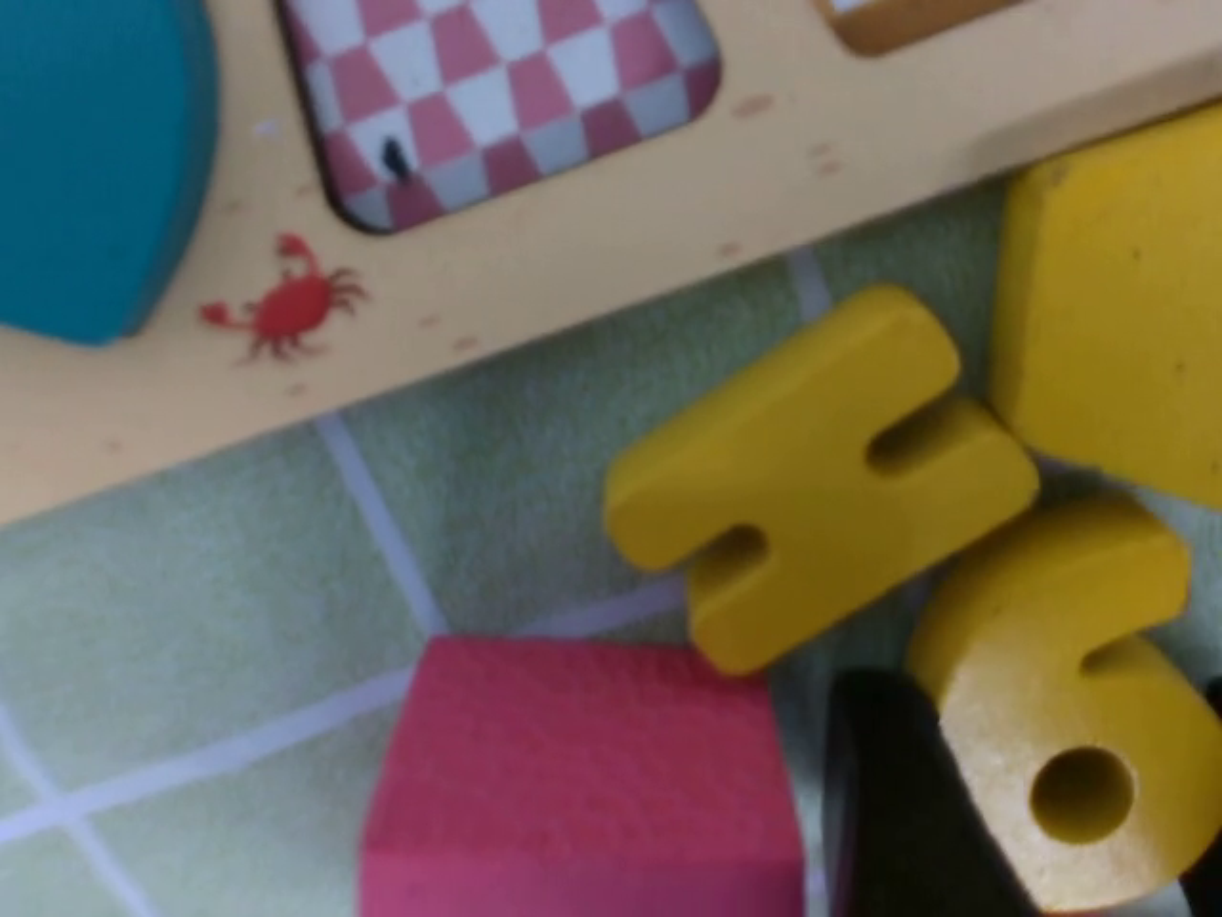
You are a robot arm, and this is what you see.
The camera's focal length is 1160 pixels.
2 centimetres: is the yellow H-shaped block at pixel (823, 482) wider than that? Yep.
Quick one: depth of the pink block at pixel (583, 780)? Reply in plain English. Its depth is about 9.7 centimetres.
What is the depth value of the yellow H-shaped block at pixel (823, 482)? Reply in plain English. Depth: 10.2 centimetres.
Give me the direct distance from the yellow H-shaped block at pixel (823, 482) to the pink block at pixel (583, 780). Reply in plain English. Looks like 3.3 centimetres.
